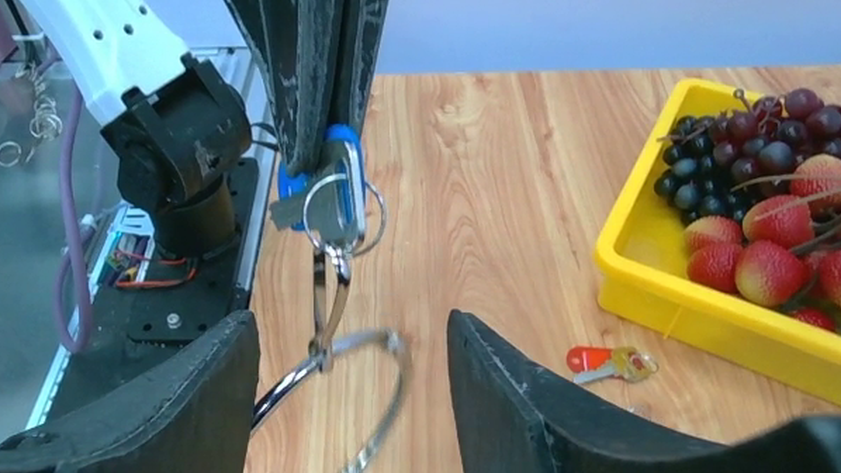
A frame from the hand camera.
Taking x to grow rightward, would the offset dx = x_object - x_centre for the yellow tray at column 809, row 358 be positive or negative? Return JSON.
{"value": "positive"}

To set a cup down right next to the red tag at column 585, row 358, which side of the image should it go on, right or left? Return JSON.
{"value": "right"}

